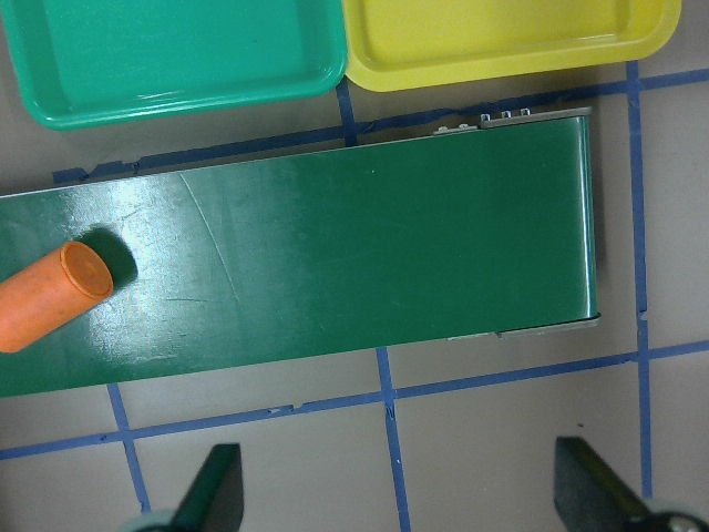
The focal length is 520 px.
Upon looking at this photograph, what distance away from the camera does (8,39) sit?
38.2cm

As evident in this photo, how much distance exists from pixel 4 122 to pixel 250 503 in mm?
401

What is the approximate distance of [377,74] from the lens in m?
0.389

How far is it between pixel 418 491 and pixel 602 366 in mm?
210

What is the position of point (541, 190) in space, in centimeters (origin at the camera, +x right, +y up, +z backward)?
(13.2, 5.4, -36.8)

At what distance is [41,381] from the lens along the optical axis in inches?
15.39

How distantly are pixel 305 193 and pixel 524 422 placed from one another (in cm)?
30.3

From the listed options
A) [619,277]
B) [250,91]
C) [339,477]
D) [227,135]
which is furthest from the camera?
[339,477]

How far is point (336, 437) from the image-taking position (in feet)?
1.587

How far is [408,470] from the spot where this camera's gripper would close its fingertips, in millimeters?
362

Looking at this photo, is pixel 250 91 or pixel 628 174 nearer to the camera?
pixel 250 91

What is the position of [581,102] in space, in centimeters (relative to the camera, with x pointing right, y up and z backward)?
(18.5, 13.5, -42.5)

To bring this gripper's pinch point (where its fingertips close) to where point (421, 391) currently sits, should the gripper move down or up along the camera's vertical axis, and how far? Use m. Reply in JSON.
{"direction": "down", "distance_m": 0.058}

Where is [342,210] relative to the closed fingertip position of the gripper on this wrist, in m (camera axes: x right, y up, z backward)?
(-0.022, 0.098, -0.209)

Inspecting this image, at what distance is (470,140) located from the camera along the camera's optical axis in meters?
0.360

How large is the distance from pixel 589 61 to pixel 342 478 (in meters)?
0.419

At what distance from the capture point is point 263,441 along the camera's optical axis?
1.585ft

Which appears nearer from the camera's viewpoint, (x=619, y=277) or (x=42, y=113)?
(x=42, y=113)

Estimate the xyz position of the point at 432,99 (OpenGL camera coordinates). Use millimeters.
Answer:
(62, 137, -422)

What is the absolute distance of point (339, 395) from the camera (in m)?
0.475

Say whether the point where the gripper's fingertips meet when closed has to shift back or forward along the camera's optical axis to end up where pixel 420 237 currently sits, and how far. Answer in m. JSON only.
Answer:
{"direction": "forward", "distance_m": 0.214}

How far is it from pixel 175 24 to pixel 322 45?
11.8cm

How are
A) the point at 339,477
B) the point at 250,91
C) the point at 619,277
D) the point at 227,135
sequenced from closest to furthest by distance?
1. the point at 250,91
2. the point at 227,135
3. the point at 619,277
4. the point at 339,477

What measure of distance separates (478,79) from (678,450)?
40.3 centimetres

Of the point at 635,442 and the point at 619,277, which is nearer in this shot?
the point at 619,277

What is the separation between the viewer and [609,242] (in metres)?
0.451

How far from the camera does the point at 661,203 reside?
444mm
